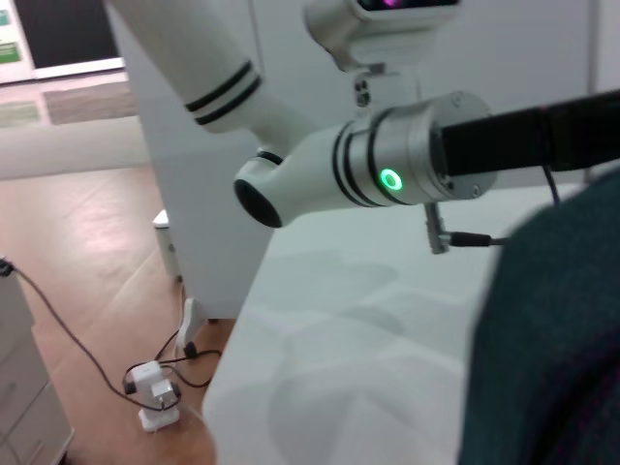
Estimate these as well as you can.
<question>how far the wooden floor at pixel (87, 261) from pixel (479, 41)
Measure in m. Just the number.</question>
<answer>1.72</answer>
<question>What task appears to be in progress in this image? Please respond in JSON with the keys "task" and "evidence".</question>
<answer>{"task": "unclear; no object is visibly being handled", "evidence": "a robot arm with a lit green indicator extends over an empty white surface"}</answer>
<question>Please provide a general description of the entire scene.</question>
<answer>A white robot arm with black bands and a glowing green ring extends over a bare white surface, and a dark, blurred shape fills the lower right corner. To the left, a brownish floor holds white power plugs and dark cables beside a pale set of drawers. Large pale panels stand behind the arm.</answer>
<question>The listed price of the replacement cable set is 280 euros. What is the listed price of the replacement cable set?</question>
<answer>The listed price of the replacement cable set is 280 euros.</answer>
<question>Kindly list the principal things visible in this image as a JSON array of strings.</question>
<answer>["white robot arm", "glowing green ring", "white surface", "brownish floor", "dark cables", "white power plugs", "pale drawers", "pale panels", "dark blurred shape"]</answer>
